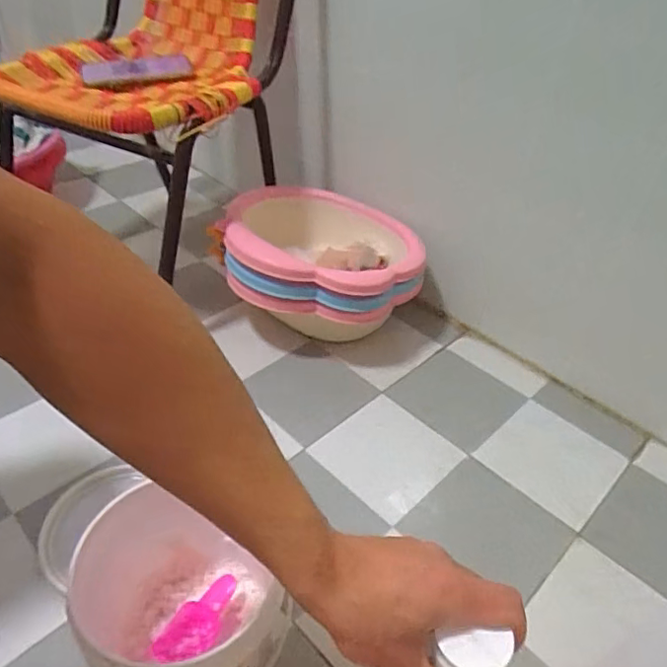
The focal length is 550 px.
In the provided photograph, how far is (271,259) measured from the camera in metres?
0.76

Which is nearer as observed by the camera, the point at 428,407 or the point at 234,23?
the point at 428,407

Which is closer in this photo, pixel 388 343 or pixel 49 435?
pixel 49 435

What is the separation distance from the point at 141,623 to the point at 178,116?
0.58 metres

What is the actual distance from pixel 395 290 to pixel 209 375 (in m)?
0.52

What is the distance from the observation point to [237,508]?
0.31 metres

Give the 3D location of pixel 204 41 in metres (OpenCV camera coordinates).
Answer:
(-0.207, -0.468, 0.889)

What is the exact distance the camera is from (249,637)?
401mm

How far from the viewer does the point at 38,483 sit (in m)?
0.65

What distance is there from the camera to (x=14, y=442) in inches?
27.73

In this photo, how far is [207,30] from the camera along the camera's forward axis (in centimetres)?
90.4

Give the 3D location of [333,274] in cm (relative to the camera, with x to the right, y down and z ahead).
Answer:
(-0.1, -7.9, 74.4)

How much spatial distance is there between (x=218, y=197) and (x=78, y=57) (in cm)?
45.6

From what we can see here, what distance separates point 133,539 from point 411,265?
0.50 metres

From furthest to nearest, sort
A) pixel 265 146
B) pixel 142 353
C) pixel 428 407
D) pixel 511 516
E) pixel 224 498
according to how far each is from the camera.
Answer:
pixel 265 146 > pixel 428 407 > pixel 511 516 > pixel 224 498 > pixel 142 353

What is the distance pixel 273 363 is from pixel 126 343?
0.57m

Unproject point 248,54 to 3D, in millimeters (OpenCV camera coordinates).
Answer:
(-127, -415, 825)

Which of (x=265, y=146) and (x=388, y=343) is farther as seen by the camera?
(x=265, y=146)

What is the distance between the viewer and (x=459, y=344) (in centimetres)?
90.3

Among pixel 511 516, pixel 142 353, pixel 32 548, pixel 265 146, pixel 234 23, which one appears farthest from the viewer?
pixel 265 146

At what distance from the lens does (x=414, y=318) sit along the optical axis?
3.023ft

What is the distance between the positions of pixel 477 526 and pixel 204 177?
1012mm

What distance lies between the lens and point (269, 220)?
0.97 m
